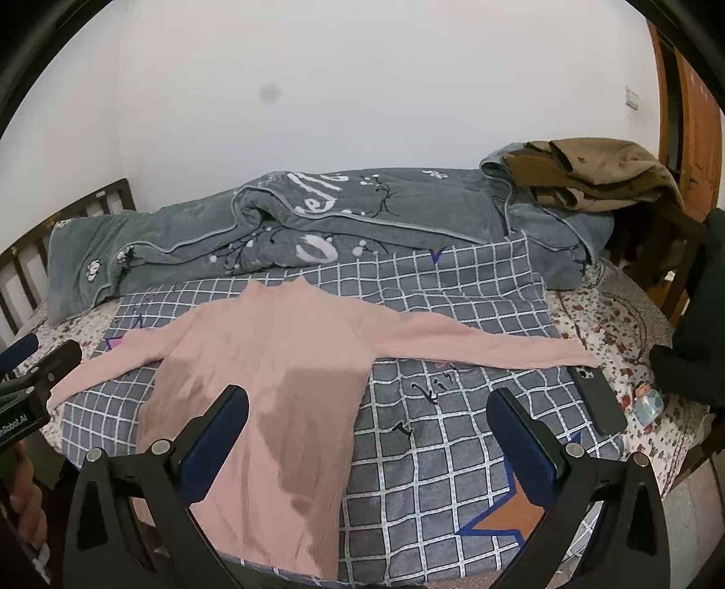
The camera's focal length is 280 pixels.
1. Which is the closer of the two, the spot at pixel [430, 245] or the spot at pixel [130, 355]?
spot at pixel [130, 355]
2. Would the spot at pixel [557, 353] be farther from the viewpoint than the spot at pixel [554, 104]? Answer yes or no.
no
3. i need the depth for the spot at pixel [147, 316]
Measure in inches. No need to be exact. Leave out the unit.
20
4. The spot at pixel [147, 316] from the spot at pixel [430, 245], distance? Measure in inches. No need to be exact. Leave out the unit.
26
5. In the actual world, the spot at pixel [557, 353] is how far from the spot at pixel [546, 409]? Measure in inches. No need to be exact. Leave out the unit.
5
